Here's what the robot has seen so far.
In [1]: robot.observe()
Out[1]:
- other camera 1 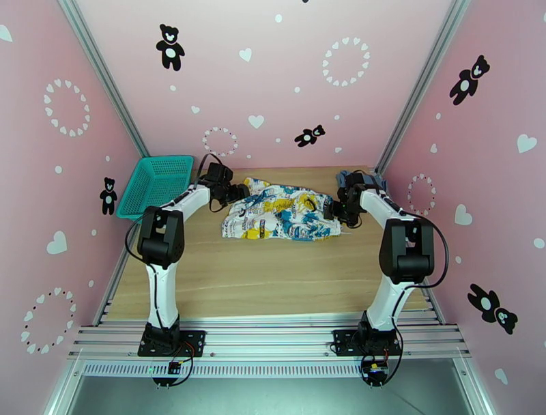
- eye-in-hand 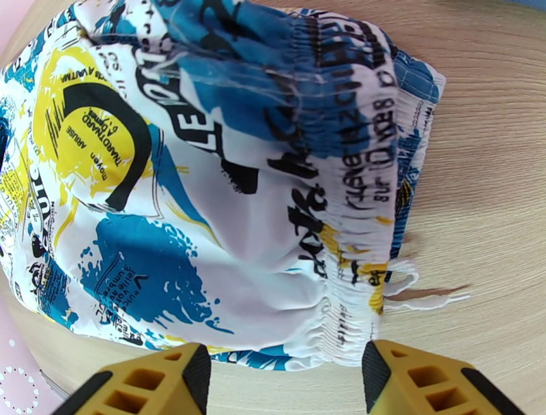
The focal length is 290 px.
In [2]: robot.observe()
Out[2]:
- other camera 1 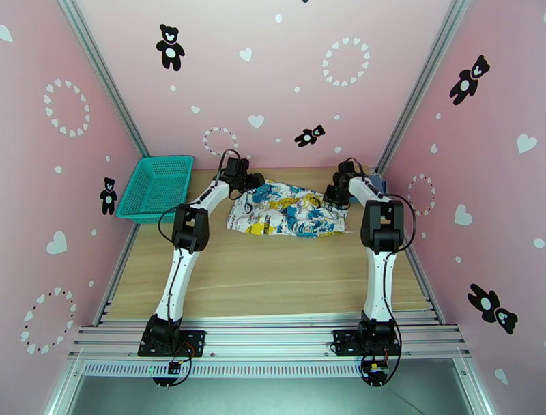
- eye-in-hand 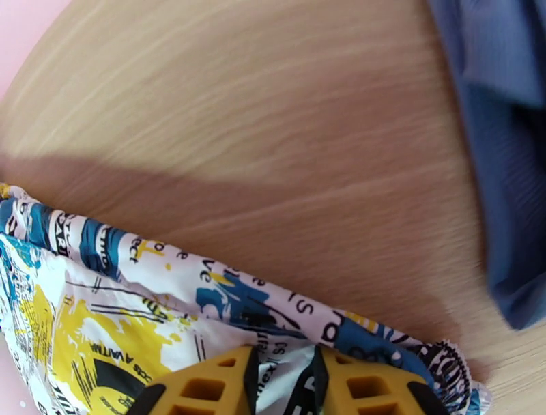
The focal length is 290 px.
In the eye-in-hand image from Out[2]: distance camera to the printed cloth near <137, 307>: 0.092 m.
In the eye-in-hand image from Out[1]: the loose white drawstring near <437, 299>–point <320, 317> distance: 0.067 m.
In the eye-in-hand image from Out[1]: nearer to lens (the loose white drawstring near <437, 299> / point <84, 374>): The loose white drawstring near <437, 299>.
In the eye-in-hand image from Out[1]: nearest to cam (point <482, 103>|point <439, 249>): Point <482, 103>.
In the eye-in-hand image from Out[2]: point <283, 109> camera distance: 0.091 m.
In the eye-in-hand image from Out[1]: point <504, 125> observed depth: 0.101 m.
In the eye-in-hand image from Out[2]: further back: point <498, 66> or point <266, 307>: Point <266, 307>.
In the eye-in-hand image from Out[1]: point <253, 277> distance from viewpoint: 0.130 m.
